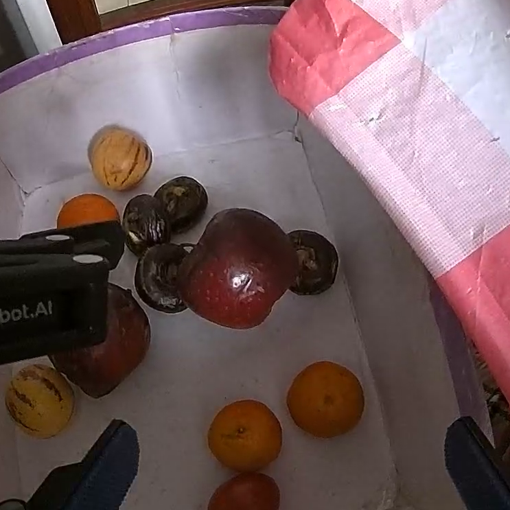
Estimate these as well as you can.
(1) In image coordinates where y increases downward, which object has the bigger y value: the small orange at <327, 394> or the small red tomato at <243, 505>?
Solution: the small red tomato
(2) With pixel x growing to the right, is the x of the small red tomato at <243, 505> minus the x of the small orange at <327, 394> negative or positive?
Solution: negative
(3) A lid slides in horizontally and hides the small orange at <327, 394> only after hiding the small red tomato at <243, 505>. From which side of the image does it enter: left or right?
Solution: left
